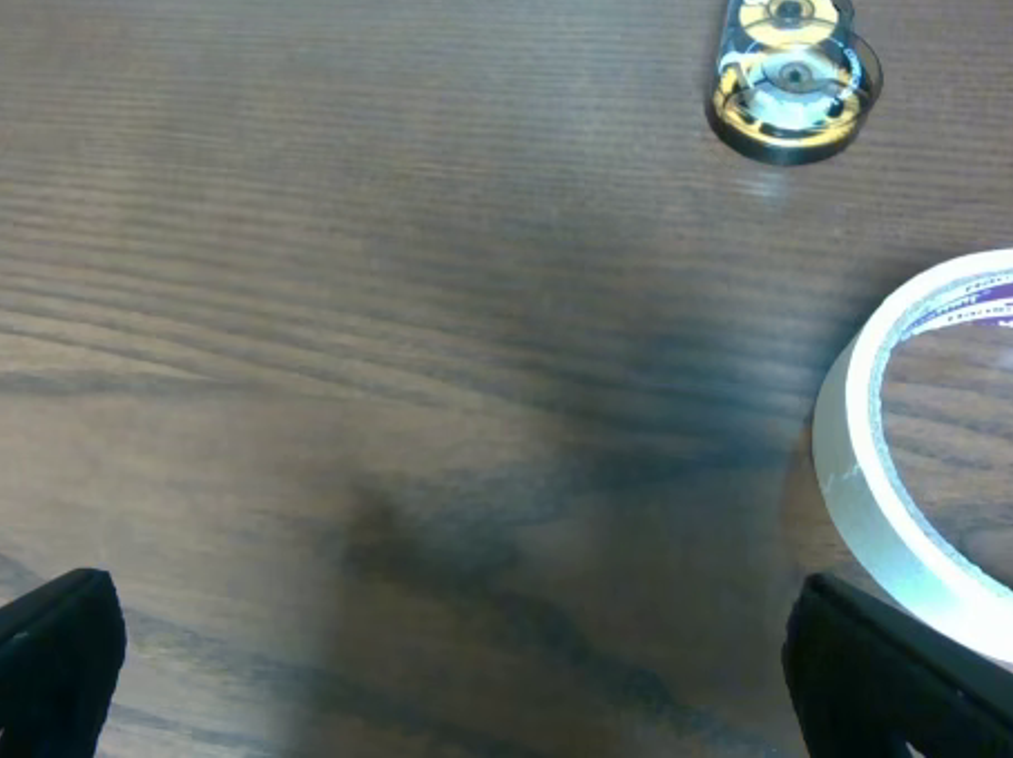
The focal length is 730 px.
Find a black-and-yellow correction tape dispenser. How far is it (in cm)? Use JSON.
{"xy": [795, 67], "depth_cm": 21.3}
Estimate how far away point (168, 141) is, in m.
0.25
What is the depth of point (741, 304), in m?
0.20
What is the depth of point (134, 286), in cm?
22.6
